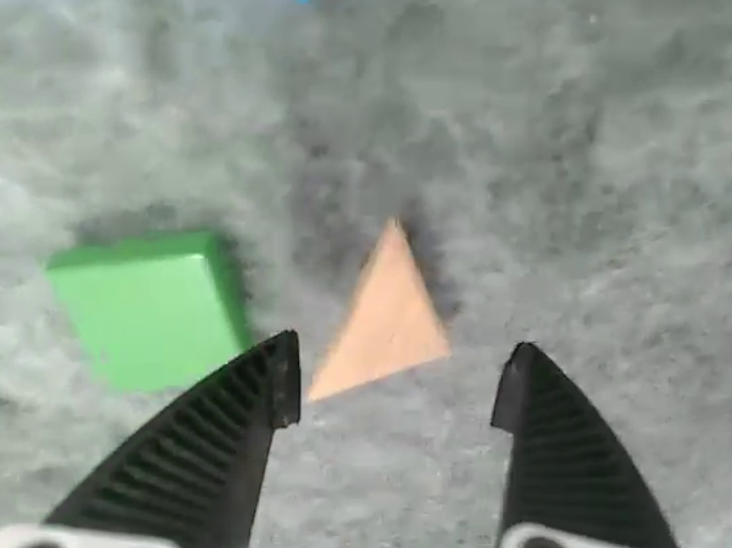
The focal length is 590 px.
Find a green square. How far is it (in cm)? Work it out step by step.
Location: (150, 305)
Endpoints: (74, 327), (243, 296)
Apparent span = √((243 − 74)² + (327 − 296)²) = 172 px
Actual span ≈ 3.6 cm
Distance = focal length × actual span ÷ apparent span = 590 × 3.6 ÷ 172 = 12.3 cm
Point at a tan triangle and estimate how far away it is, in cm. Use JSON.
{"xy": [380, 318], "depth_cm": 13.0}
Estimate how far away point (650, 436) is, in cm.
15.7
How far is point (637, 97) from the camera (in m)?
0.111
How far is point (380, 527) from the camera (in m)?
0.176
